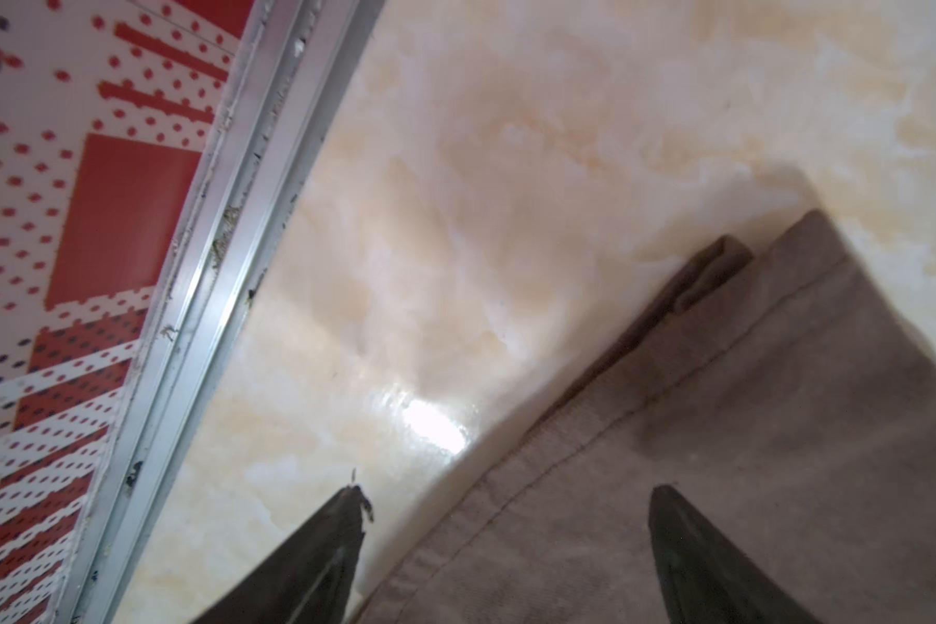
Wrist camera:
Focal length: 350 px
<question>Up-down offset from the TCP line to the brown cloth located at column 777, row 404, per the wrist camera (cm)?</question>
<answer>Move 1.2 centimeters up.</answer>
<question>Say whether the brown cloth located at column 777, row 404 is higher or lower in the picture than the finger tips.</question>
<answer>The brown cloth located at column 777, row 404 is higher in the picture.</answer>
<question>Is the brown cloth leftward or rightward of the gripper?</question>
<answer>Right, as far as I can tell.</answer>
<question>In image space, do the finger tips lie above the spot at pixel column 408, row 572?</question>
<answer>Yes.</answer>
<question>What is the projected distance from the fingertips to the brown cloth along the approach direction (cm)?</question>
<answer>Roughly 2.4 centimeters.</answer>
